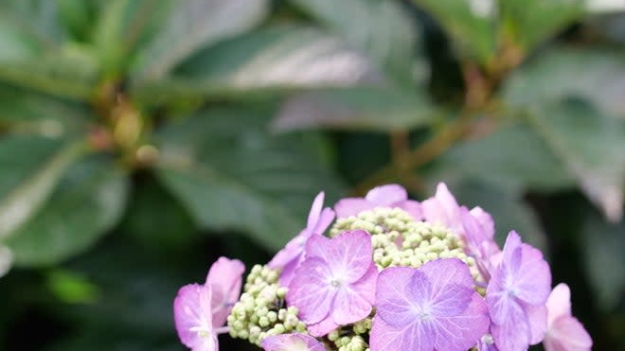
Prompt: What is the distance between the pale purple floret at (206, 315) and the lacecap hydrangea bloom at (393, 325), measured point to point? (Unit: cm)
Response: 5.5

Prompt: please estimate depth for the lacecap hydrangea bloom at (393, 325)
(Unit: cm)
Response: 33.2

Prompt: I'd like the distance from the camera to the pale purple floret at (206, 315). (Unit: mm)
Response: 358

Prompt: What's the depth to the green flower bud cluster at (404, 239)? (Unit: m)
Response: 0.356

